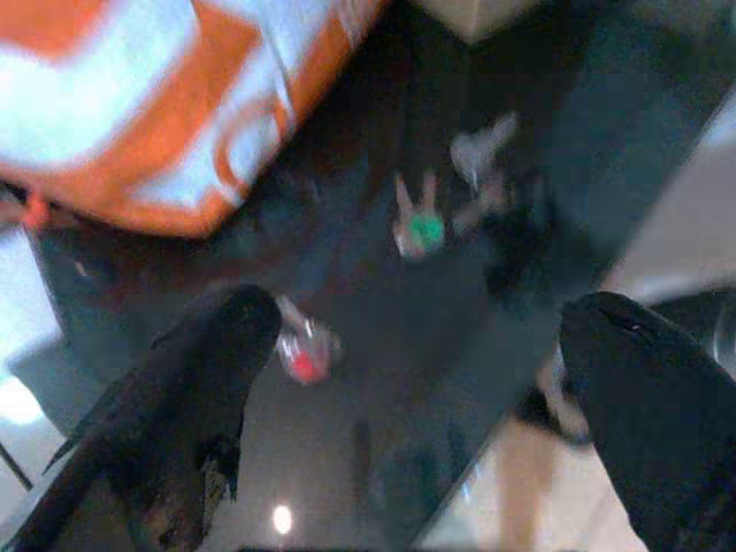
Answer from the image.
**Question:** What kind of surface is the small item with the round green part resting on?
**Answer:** A dark, shiny surface

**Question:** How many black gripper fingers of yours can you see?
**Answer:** Two

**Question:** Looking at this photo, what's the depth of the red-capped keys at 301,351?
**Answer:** 25.1 cm.

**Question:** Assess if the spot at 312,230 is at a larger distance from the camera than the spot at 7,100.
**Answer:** Yes.

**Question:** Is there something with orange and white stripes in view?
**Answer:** Yes, there is something striped orange and white.

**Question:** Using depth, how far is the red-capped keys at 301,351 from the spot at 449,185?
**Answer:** The distance is about 13.7 cm.

